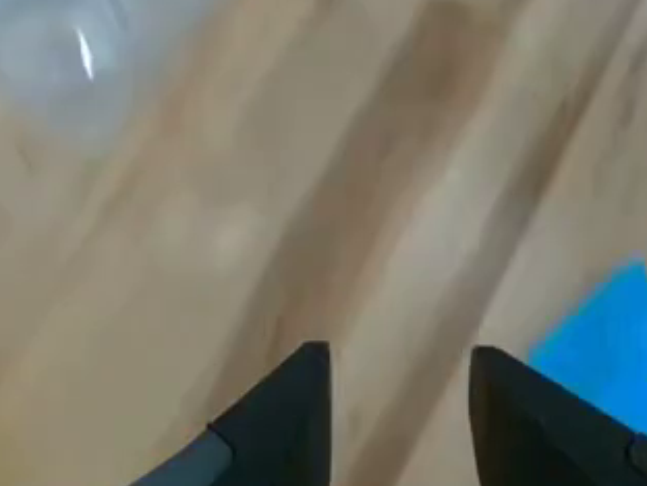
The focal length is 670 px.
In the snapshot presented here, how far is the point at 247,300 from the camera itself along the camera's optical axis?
27.1 centimetres

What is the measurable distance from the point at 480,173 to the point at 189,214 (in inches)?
4.86

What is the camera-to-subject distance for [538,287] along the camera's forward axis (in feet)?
0.90

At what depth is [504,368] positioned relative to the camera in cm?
9.5

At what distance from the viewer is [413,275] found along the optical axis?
0.27 meters

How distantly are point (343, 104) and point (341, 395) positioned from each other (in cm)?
12.4

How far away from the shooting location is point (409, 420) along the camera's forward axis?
258 mm

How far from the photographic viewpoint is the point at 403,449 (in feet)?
0.84

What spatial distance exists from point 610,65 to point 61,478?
11.35 inches

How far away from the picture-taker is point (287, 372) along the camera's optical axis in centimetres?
9.2

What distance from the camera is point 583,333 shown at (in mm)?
252

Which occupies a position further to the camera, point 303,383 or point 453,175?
point 453,175

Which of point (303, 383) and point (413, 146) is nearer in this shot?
point (303, 383)

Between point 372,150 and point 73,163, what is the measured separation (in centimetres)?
12.5

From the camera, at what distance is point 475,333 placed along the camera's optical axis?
0.27 m

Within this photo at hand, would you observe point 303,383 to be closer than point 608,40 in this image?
Yes

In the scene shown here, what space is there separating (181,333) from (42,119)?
0.11 metres

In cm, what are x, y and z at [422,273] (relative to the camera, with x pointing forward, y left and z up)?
(27.4, -4.1, -1.2)

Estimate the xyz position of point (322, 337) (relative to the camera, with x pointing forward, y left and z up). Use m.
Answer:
(0.267, 0.000, -0.038)

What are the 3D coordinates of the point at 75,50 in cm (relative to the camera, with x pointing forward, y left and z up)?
(30.0, 10.8, 8.4)

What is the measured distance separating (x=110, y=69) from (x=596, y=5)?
0.22 metres
